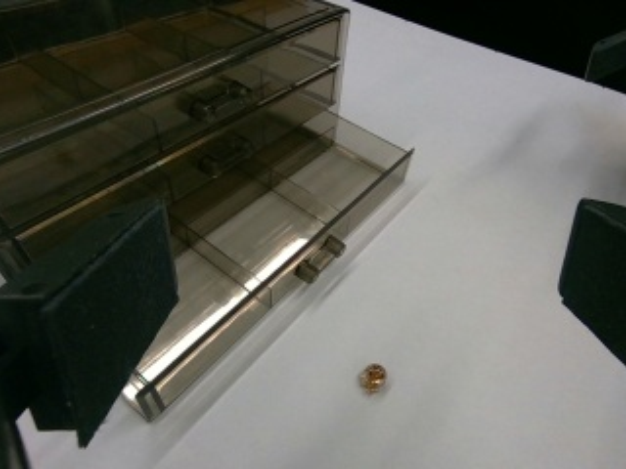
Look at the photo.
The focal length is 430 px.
Estimate the distance between the camera and the spot at pixel (x=535, y=446). Give it in centimeters.
approx. 19.3 centimetres
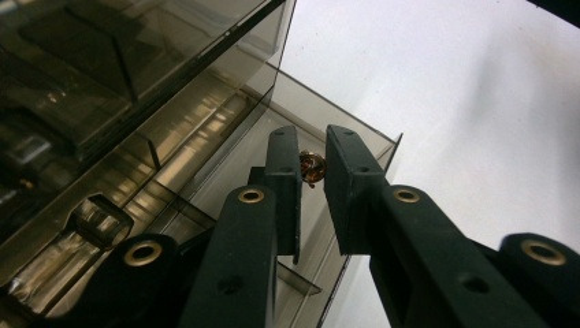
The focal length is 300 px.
Estimate the distance between the camera and the spot at pixel (x=422, y=36). Give it in centimeters.
approx. 24.0 centimetres
